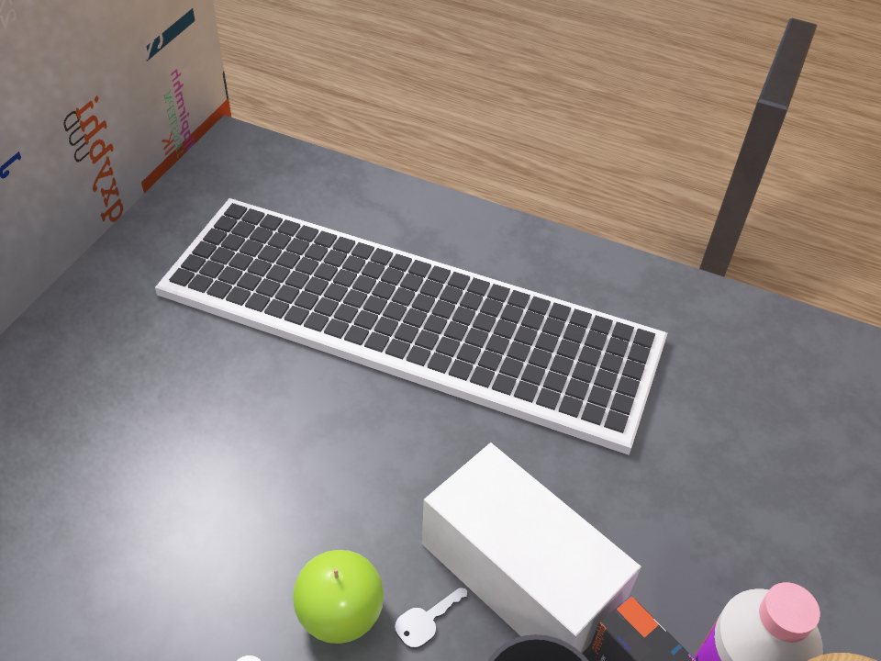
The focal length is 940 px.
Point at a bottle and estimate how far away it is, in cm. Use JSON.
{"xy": [765, 627], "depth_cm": 53.3}
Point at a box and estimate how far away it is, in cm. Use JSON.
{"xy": [525, 550], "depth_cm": 61.9}
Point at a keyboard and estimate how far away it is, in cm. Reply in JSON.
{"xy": [423, 321], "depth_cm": 81.4}
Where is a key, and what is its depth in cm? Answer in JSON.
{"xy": [424, 621], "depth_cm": 64.9}
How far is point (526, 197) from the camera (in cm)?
209.2
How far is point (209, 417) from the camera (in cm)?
75.8
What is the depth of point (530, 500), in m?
0.64
